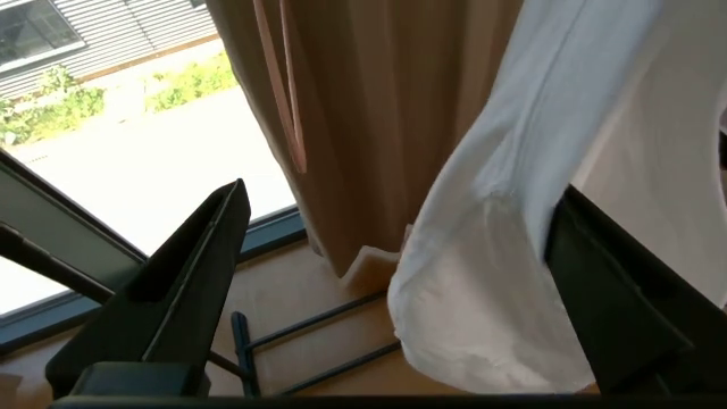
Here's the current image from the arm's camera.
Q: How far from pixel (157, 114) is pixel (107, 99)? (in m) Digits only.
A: 0.107
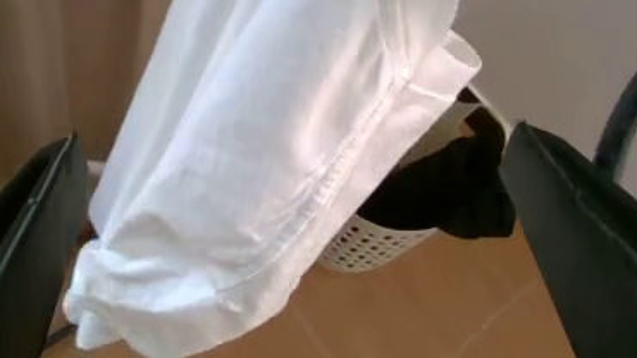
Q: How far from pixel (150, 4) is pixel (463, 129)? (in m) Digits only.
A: 0.795
